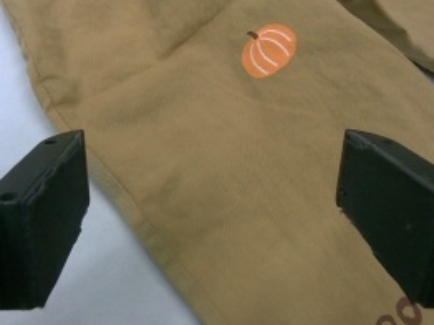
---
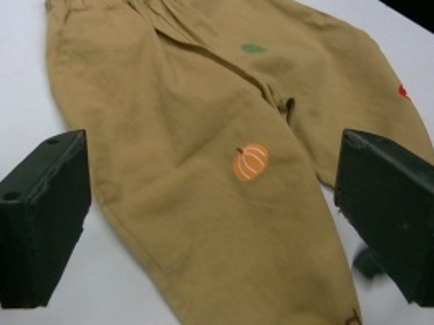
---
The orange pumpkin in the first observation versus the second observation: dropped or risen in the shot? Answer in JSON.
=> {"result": "risen"}
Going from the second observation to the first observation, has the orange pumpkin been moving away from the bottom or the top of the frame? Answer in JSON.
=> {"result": "the bottom"}
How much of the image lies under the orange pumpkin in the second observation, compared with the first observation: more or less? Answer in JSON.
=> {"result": "less"}
